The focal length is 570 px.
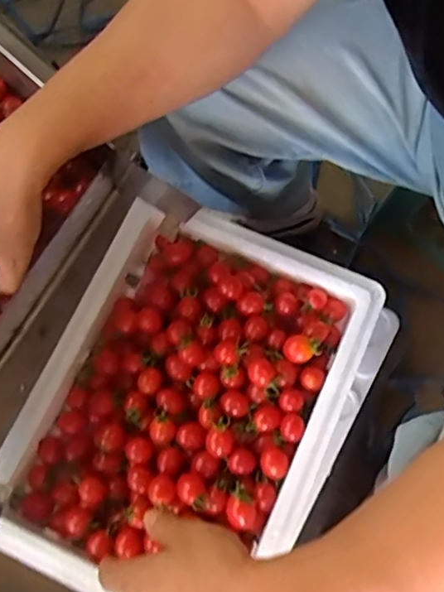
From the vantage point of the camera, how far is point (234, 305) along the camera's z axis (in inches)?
21.43

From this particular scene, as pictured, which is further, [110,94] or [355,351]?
[355,351]

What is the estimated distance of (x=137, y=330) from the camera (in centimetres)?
54.7

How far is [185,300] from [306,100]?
0.211m

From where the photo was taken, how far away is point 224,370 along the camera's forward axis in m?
0.516

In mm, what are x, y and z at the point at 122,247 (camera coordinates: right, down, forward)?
(-96, -47, 549)

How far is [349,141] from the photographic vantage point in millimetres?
514

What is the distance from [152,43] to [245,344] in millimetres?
264

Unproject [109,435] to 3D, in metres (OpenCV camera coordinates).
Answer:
(-0.101, 0.125, 0.519)

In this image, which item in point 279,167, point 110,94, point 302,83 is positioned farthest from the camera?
point 279,167

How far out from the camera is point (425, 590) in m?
0.274

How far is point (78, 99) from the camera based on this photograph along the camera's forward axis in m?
0.398

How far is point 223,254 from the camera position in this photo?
0.576 m

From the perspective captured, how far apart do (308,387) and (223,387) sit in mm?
78

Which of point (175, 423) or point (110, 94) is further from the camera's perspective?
point (175, 423)

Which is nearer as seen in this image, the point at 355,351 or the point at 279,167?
the point at 355,351

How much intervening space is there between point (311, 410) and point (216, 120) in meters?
0.274

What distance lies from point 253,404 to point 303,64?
29.9 cm

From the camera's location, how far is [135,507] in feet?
1.628

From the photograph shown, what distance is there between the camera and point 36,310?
19.95 inches

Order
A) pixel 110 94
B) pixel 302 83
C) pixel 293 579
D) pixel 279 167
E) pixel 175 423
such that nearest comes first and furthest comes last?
1. pixel 293 579
2. pixel 110 94
3. pixel 302 83
4. pixel 175 423
5. pixel 279 167

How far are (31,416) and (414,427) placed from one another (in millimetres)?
340

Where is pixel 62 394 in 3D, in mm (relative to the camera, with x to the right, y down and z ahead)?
(-148, 92, 536)
